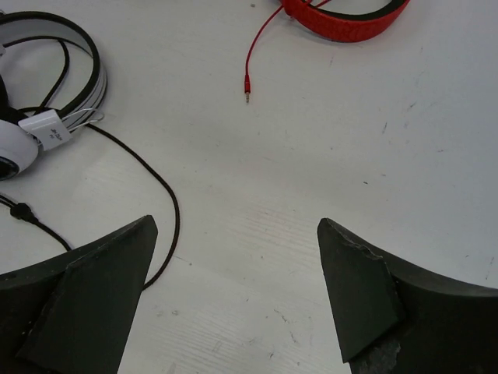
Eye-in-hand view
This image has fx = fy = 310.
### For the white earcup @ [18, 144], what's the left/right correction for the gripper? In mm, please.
Left 222 mm

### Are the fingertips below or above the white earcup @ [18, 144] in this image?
Below

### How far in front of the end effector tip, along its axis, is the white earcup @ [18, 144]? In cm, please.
14.0 cm

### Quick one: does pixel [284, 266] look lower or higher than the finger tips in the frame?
Lower

